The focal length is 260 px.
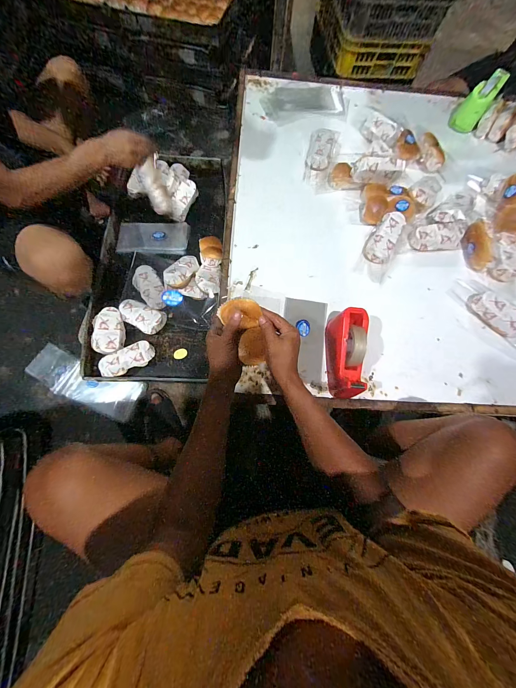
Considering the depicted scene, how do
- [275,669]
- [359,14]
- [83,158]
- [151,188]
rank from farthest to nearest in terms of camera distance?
1. [359,14]
2. [151,188]
3. [83,158]
4. [275,669]

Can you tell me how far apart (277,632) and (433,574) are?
0.477 ft

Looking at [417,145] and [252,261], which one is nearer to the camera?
[252,261]

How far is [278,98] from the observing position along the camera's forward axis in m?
0.971

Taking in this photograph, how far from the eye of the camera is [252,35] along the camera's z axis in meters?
1.248

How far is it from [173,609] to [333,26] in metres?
2.104

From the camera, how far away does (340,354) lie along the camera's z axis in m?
0.614

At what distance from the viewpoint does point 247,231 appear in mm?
767

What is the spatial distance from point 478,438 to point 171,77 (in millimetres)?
1772

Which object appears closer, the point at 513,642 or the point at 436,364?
the point at 513,642

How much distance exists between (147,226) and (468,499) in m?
1.118

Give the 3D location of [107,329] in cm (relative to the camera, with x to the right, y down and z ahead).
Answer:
(-42.7, -4.4, 73.0)

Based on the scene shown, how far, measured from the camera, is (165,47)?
113.1 centimetres

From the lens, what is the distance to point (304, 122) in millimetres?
948

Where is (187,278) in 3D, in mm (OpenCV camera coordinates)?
(-206, -193, 754)

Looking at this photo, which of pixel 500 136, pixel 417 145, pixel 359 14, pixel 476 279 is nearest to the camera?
pixel 476 279

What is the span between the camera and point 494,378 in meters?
0.696

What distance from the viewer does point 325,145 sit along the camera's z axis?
83.4 centimetres

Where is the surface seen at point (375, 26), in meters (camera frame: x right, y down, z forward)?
(0.527, -1.438, 1.162)

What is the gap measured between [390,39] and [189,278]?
1542 mm

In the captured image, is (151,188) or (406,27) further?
(406,27)

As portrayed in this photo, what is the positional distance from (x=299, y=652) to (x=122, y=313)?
2.568 feet

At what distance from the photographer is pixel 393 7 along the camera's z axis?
3.654 feet
